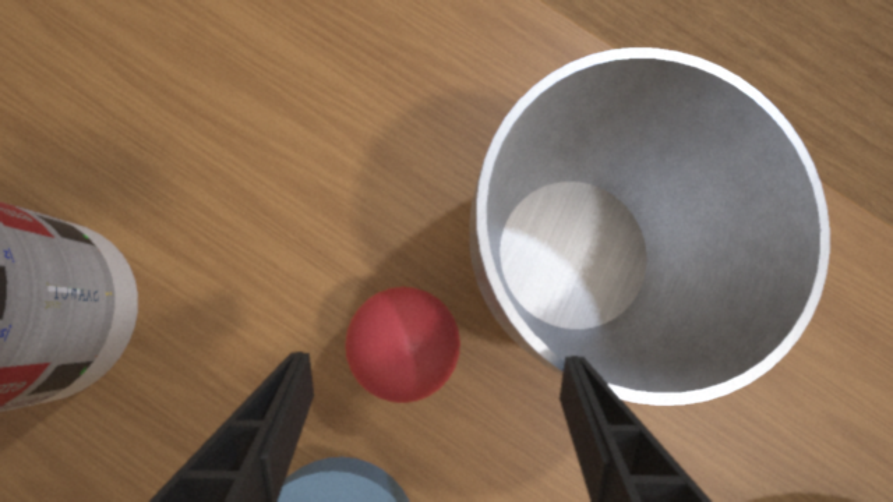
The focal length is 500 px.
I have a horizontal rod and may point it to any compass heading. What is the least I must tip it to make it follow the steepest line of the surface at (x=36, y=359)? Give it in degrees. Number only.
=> 90
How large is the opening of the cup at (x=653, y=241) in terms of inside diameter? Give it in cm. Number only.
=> 9.2
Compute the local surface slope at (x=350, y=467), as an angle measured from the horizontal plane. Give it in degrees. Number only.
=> 89
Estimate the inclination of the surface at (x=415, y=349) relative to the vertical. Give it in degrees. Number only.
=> 78
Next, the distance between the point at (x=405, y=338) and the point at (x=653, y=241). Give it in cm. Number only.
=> 11.0
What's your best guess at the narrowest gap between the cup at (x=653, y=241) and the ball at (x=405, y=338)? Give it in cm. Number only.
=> 1.3
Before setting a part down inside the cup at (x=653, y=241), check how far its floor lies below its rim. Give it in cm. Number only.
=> 6.9
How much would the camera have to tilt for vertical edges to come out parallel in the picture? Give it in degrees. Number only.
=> 81
